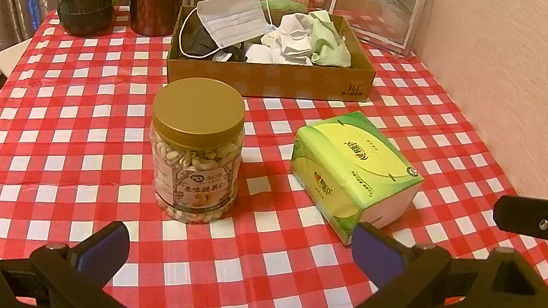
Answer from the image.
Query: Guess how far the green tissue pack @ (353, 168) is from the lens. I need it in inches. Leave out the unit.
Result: 14.6
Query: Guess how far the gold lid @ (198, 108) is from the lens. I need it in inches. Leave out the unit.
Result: 13.8
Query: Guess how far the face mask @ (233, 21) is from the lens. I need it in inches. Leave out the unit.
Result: 24.7
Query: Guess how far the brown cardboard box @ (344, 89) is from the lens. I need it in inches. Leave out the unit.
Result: 23.0
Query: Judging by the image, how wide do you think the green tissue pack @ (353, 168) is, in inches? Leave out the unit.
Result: 4.6
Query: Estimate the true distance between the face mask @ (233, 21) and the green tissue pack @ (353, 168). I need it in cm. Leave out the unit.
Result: 37.4
